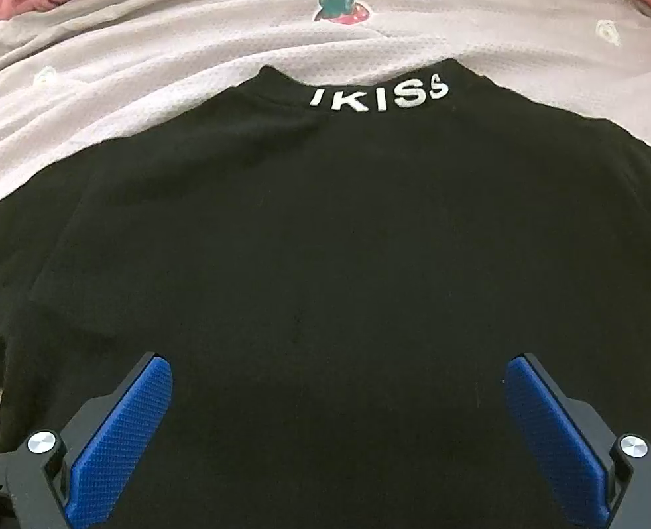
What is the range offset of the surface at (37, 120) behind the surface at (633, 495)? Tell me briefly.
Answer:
Depth difference is 8.6 in.
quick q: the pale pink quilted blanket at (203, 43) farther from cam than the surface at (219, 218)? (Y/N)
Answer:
Y.
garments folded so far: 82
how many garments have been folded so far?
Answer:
82 garments have been folded so far.
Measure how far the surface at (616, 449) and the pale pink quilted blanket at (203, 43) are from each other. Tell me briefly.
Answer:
I'd say 14.0 in.
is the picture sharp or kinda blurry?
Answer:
fairly clear, slightly soft
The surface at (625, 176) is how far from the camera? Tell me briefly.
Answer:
About 8.1 in.
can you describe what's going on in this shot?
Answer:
a black garment with white embroidered letters along its collar is laid out on a pale pink textured fabric. two gripper fingers with blue pads reach in from the bottom left and bottom right corners. a bit of a red and green design shows on the fabric at the top.
